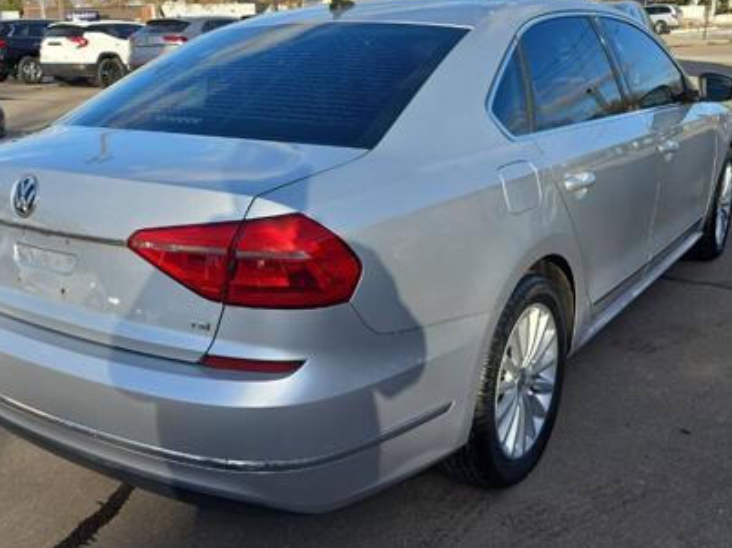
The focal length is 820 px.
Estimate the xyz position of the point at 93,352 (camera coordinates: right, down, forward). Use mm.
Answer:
(-736, 212, 2175)

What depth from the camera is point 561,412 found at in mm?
3527

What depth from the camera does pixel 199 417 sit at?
2007mm

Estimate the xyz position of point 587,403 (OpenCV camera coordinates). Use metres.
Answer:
(0.94, 0.55, 3.61)

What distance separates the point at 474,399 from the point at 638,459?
0.99m

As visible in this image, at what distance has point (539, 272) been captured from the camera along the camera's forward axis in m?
2.91

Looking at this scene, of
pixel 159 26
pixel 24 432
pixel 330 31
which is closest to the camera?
pixel 24 432

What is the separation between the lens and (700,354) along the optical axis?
4159mm

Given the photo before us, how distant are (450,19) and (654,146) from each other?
1.38m

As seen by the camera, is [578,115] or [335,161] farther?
[578,115]

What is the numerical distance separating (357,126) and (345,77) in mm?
369

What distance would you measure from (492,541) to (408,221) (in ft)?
3.67

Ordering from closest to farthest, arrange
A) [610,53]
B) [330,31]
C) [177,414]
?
[177,414]
[330,31]
[610,53]

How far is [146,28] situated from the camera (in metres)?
19.7

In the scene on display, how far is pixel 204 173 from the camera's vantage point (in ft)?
7.01

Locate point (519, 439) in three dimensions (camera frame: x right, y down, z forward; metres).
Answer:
(0.54, 0.58, 2.96)

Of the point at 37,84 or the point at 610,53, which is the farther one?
the point at 37,84

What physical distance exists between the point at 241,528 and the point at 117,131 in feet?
4.50

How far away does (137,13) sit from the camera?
6079cm

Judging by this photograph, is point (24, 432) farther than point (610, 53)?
No

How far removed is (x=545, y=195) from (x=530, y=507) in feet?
3.48

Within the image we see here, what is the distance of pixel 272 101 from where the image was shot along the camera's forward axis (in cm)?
270

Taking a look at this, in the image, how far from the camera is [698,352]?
4.18 m
